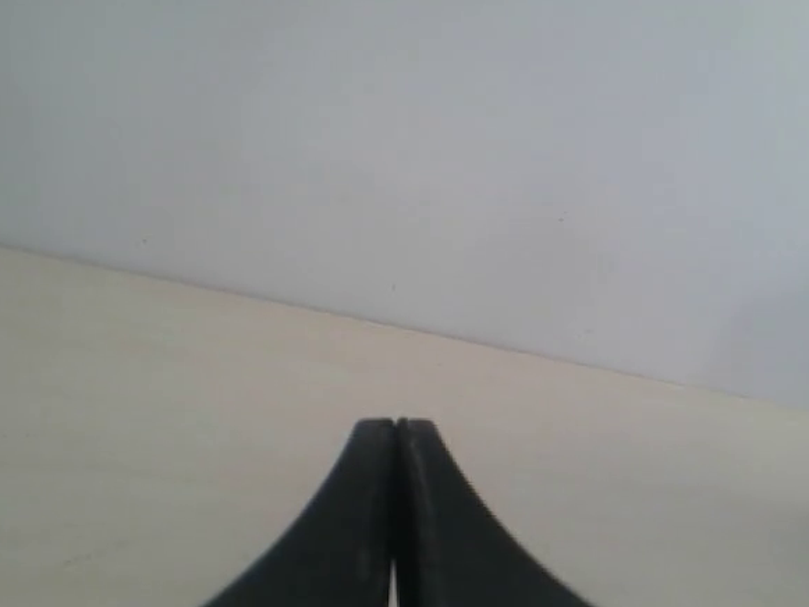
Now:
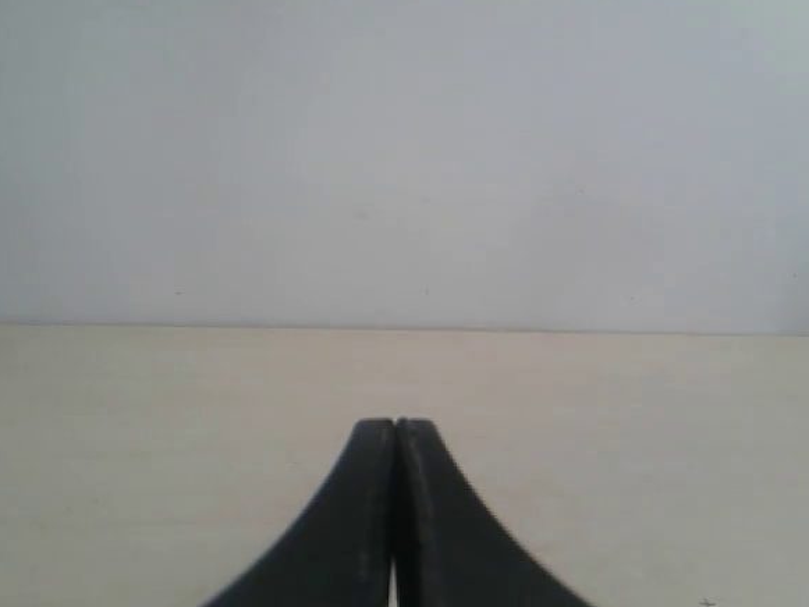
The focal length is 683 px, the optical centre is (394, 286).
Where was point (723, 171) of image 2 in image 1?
[696, 229]
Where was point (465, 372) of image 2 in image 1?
[417, 375]
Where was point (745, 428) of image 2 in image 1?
[672, 476]
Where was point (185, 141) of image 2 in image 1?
[183, 90]
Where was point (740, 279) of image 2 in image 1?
[690, 334]
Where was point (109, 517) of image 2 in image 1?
[38, 455]
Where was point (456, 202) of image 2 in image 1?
[439, 207]
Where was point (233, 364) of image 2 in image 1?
[188, 323]
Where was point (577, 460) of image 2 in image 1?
[511, 479]
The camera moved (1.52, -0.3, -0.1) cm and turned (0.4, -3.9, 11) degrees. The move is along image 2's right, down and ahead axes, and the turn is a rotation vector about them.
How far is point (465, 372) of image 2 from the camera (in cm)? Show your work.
Same point in image 1: (417, 375)
Lens distortion: small
Without the rotation = (417, 375) rotated by (-0.4, 3.9, -11) degrees = (481, 370)
Parallax in x = 481 - 465 = 16 px
Pixels from centre = 481 - 394 = 87 px
Depth = (focal length * move right - pixels from centre * move ahead) / parallax = (683 * 1.52 - 87 * (-0.1)) / 16 = (1038.16 - (-8.7)) / 16 = 1046.86 / 16 = 65.4 cm
